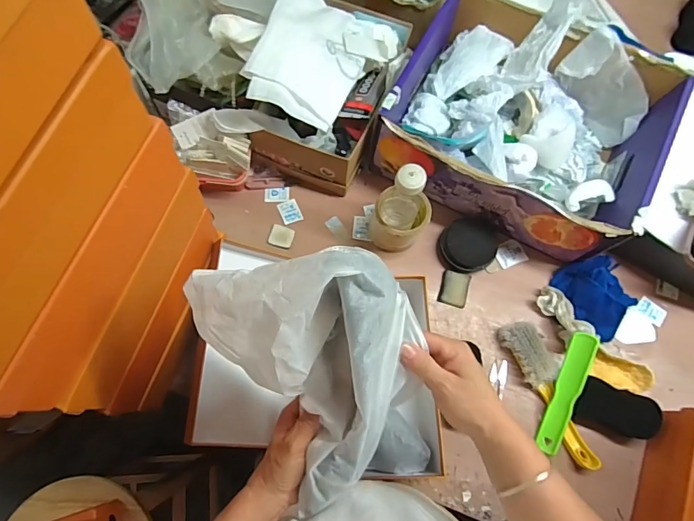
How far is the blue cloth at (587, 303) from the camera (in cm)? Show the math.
Edges: (557, 270), (613, 338)
Actual size ≈ 14.4 cm
Apparent size = √((613 - 557)² + (338 - 270)²) = 88 px
Focal length ≈ 420 px
Depth = focal length · actual size / apparent size = 420 · 14.4 / 88 = 68.7 cm
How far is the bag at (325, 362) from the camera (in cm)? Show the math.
Edges: (213, 271), (308, 519)
Actual size ≈ 23.0 cm
Apparent size = √((308 - 213)² + (519 - 271)²) = 266 px
Depth = focal length · actual size / apparent size = 420 · 23.0 / 266 = 36.3 cm
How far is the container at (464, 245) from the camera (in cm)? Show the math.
Edges: (436, 245), (499, 245)
Actual size ≈ 10.8 cm
Apparent size = 499 - 436 = 63 px
Depth = focal length · actual size / apparent size = 420 · 10.8 / 63 = 72.0 cm
